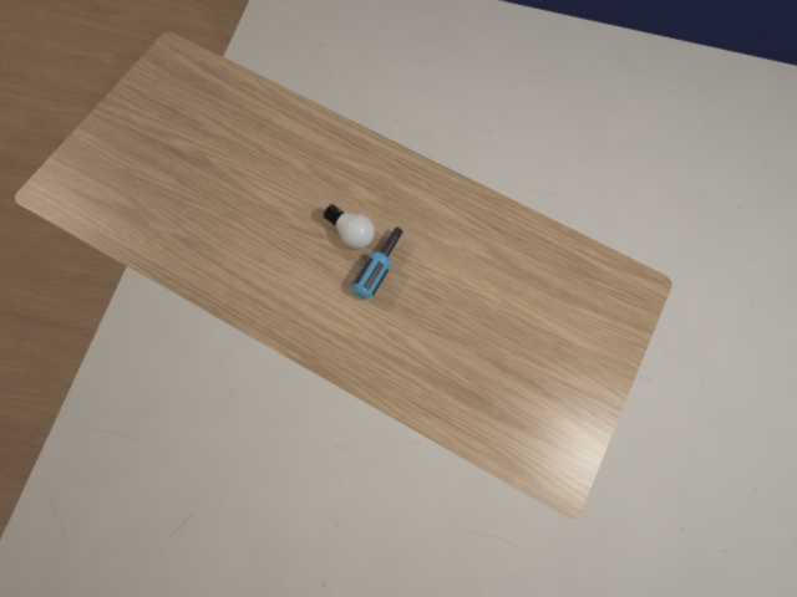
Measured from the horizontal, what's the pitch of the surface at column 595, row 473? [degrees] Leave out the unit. 2
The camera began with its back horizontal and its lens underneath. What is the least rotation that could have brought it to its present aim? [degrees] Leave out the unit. 18
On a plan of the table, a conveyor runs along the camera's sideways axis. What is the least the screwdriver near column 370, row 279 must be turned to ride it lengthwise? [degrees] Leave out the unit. 61
